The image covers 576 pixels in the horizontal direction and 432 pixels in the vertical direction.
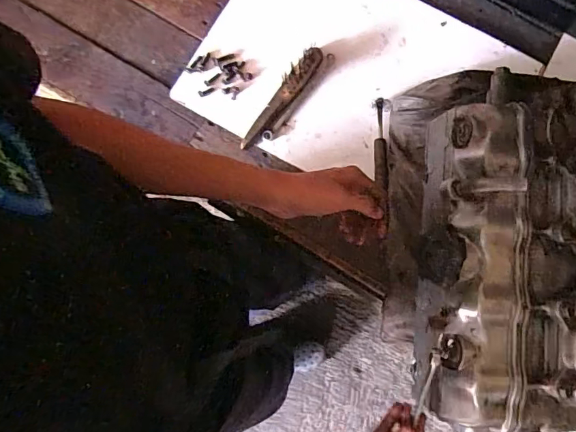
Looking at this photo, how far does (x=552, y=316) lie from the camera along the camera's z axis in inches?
15.90

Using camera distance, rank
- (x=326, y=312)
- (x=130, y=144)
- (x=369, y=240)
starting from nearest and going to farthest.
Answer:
(x=130, y=144) < (x=369, y=240) < (x=326, y=312)

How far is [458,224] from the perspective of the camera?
0.434m

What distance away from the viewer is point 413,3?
0.758m

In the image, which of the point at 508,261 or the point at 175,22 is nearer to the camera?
the point at 508,261

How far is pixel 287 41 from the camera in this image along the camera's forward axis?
79.7 centimetres

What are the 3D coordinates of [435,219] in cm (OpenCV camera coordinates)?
(15.2, 0.4, 46.0)

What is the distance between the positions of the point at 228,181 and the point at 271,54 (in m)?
0.396

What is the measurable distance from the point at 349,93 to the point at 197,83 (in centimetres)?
25.0

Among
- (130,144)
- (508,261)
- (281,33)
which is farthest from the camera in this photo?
(281,33)

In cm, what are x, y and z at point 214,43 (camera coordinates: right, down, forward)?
(-11.9, -29.3, 81.5)

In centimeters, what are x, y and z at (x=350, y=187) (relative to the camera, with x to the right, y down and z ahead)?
(6.7, -3.1, 48.6)

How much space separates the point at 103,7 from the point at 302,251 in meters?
0.543

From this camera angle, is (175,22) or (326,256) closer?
(326,256)

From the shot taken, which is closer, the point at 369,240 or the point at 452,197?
the point at 452,197

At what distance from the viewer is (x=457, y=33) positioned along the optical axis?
2.447ft

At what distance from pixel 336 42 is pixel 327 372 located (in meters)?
0.928

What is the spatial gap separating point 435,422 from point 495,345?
3.288 feet

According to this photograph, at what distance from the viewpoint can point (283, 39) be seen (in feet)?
2.624

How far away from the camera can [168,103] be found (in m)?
0.804

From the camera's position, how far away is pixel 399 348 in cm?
127.2

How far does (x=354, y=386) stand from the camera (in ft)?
4.238

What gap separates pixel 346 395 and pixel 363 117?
2.813 ft
